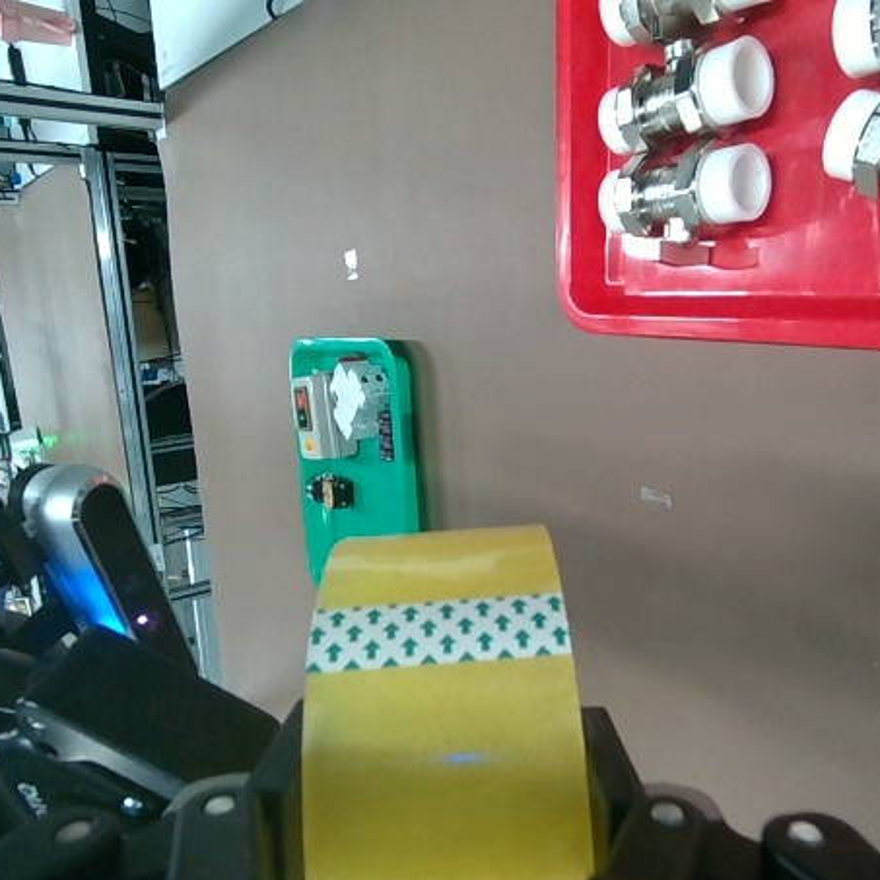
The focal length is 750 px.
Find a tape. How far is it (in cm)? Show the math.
Location: (447, 807)
Edges: (304, 730), (581, 730)
Size in the image = 581 - 304 = 277 px
Physical size ≈ 4.7 cm
Depth = focal length * physical size / size in the image = 750 * 4.7 / 277 = 12.7 cm
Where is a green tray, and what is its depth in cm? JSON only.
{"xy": [385, 484], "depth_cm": 84.0}
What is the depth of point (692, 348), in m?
0.500
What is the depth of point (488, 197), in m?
0.639
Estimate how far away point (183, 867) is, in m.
0.098
